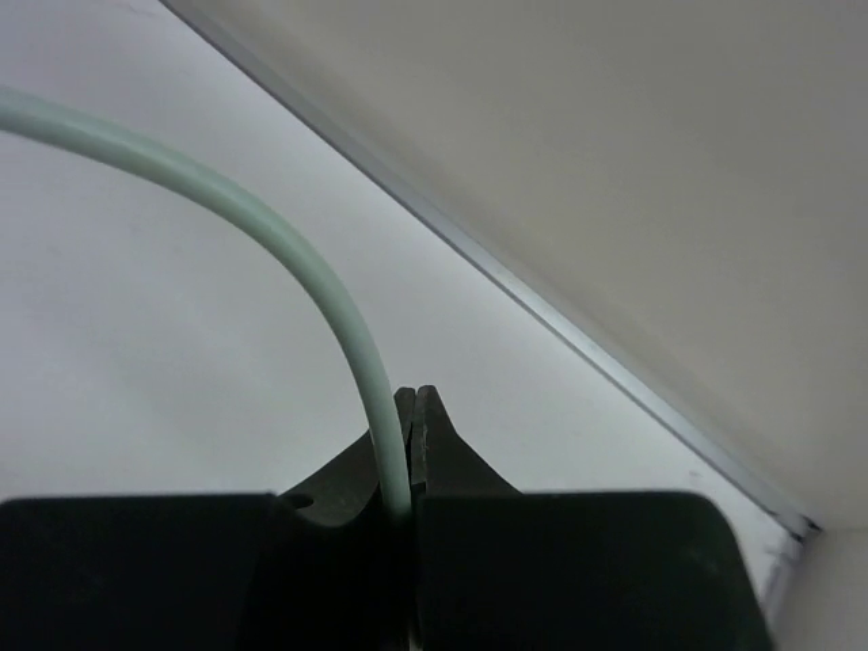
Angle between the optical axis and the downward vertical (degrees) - 29°
